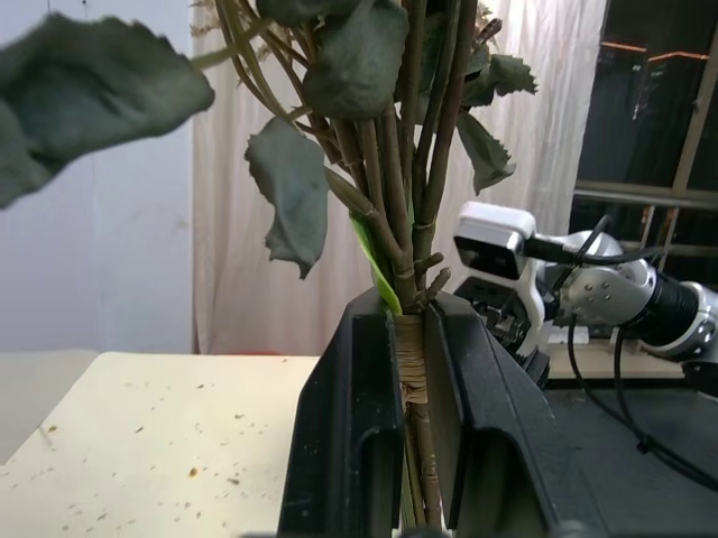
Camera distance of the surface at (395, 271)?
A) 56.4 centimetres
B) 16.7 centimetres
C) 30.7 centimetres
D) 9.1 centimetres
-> D)
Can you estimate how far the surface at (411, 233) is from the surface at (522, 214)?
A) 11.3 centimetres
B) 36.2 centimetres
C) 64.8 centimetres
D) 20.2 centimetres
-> D)
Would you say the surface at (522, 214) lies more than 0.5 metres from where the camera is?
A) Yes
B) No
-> B)
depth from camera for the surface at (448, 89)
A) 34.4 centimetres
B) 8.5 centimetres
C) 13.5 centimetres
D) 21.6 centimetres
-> B)
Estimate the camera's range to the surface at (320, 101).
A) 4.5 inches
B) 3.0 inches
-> B)
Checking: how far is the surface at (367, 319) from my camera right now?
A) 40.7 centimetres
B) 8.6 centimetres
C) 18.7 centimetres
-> B)
